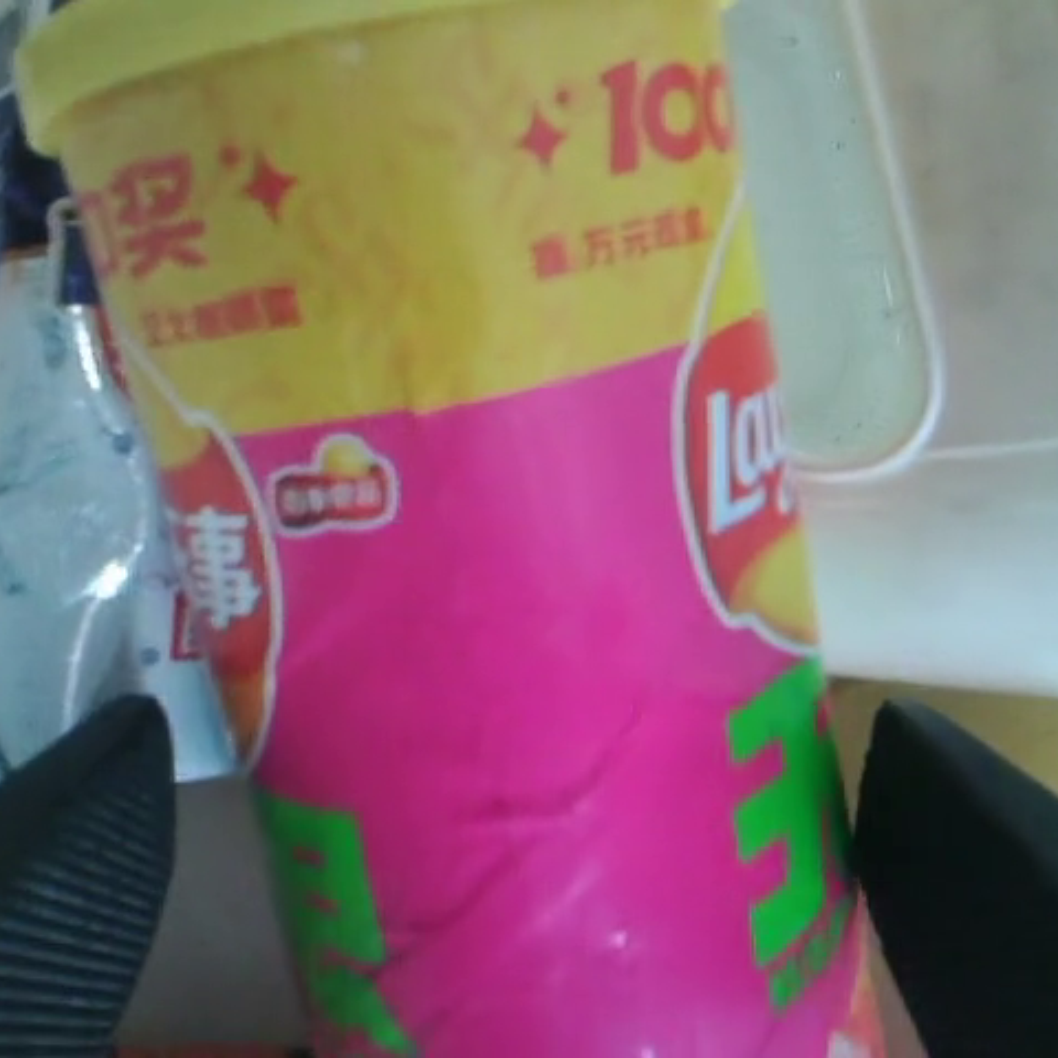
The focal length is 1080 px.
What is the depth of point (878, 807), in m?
0.10
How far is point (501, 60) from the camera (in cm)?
8.4
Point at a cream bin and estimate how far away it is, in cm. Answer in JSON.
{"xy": [1003, 444], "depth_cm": 12.0}
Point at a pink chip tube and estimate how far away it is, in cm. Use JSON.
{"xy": [497, 660], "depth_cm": 9.3}
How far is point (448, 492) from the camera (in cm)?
9.0
